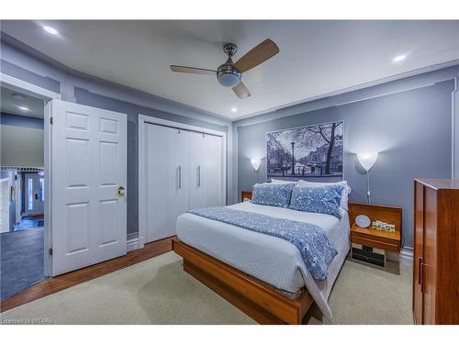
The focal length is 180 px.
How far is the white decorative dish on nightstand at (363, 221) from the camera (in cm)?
264.3
